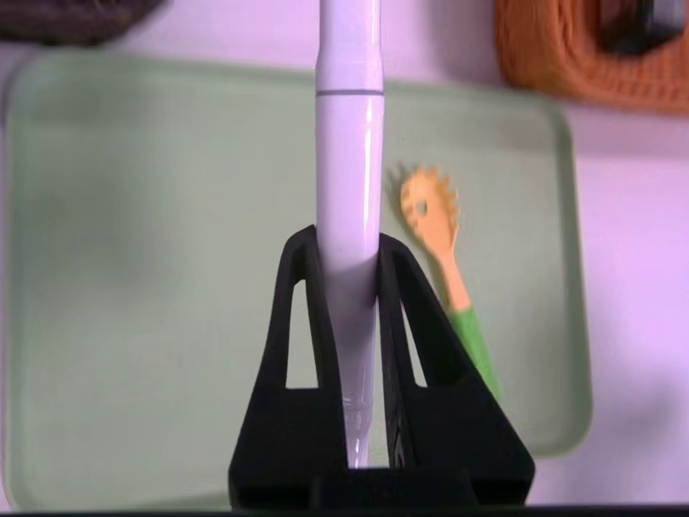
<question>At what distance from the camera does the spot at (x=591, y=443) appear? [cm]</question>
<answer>36.7 centimeters</answer>
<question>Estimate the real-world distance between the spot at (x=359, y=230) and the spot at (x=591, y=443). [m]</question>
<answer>0.356 meters</answer>
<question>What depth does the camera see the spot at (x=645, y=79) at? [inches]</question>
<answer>16.4 inches</answer>
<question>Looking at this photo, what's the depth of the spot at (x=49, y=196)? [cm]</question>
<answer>25.5 centimeters</answer>
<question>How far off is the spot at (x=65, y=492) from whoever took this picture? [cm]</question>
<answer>24.3 centimeters</answer>
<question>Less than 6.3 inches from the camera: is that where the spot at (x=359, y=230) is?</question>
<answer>Yes</answer>
